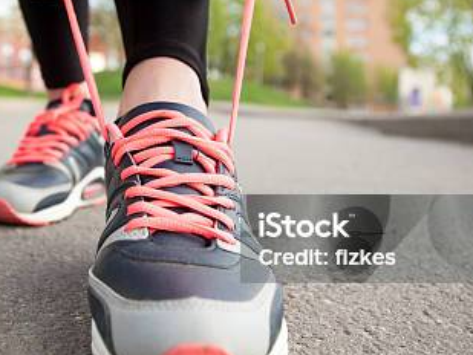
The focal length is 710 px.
Can you measure the grey and pink sneaker at x=49, y=167 to point x=143, y=43, in centimetres? No need to be exact.
Answer: My estimate is 22 cm.
Can you measure point x=306, y=225 to point x=270, y=345, in centimetres? No need to be exact.
Answer: My estimate is 17 cm.
camera distance: point x=325, y=213 less than the grey and pink sneaker at x=49, y=167? (Y/N)
Answer: Y
For this image, determine the depth of point x=306, y=225. Measure in centimetres. No need to be exact.
Answer: Depth: 52 cm.
